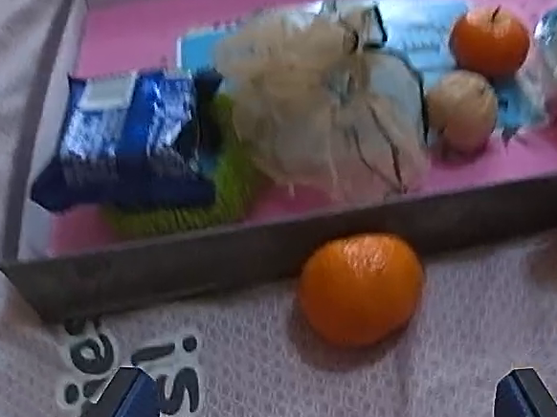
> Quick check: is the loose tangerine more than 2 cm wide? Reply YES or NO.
YES
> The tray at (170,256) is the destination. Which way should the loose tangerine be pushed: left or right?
Left
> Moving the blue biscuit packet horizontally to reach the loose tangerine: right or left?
Right
